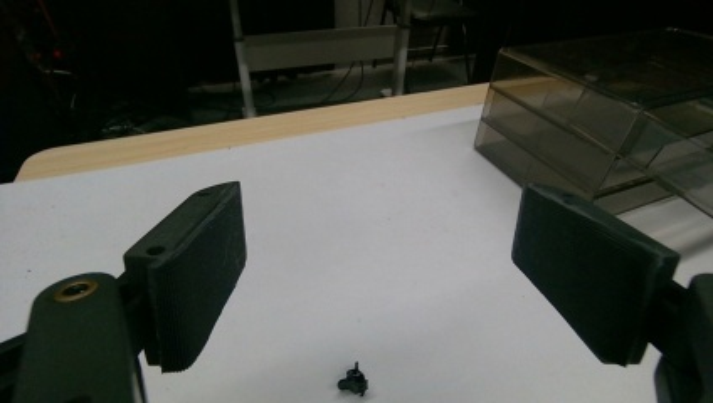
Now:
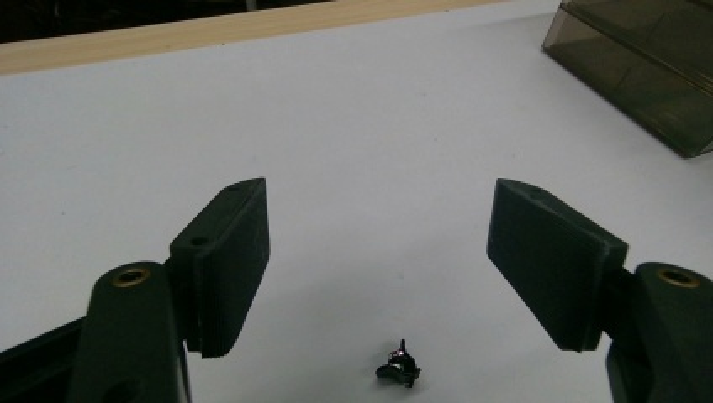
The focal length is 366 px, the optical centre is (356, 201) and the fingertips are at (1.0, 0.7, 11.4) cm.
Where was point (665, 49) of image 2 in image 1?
[548, 152]
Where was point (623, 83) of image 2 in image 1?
[529, 173]
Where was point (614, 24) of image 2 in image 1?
[516, 132]
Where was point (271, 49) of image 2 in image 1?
[265, 151]
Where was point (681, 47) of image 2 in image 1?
[556, 152]
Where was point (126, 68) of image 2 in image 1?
[154, 167]
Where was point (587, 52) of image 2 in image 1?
[505, 150]
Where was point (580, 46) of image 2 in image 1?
[498, 146]
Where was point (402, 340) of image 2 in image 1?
[356, 362]
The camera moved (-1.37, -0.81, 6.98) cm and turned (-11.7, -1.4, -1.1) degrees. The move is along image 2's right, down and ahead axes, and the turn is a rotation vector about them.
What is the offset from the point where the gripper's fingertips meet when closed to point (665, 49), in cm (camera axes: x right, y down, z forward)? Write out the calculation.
Match in image 1: (548, 152)
Lens distortion: small
Without the rotation = (548, 152) rotated by (11.7, 1.4, 1.1) degrees = (571, 76)
Shift in x = 571 − 665 = -94 px
Pixels from centre = 571 − 356 = 215 px
Depth = (focal length × move right − pixels from centre × move ahead) / shift = (366 × (-1.37) − 215 × 6.98) / (-94) = (-501.42 − 1500.7) / (-94) = -2002.12 / (-94) = 21.3 cm
Right of the camera ≈ 18.1 cm
Down from the camera ≈ -9.0 cm
Offset = (right, down, depth) − fingertips = (18.1, -9.0, 21.3) − (1.0, 0.7, 11.4) = (17.1, -9.7, 9.9) cm
Would the fingertips close on that exact spot? no
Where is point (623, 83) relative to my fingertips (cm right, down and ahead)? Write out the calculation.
Match in image 1: (529, 173)
Lens distortion: small
Without the rotation = (529, 173) rotated by (11.7, 1.4, 1.1) degrees = (548, 98)
Shift in x = 548 − 623 = -75 px
Pixels from centre = 548 − 356 = 192 px
Depth = (focal length × move right − pixels from centre × move ahead) / shift = (366 × (-1.37) − 192 × 6.98) / (-75) = (-501.42 − 1340.16) / (-75) = -1841.58 / (-75) = 24.6 cm
Right of the camera ≈ 18.1 cm
Down from the camera ≈ -8.0 cm
Offset = (right, down, depth) − fingertips = (18.1, -8.0, 24.6) − (1.0, 0.7, 11.4) = (17.1, -8.7, 13.2) cm
Would the fingertips close on that exact spot? no
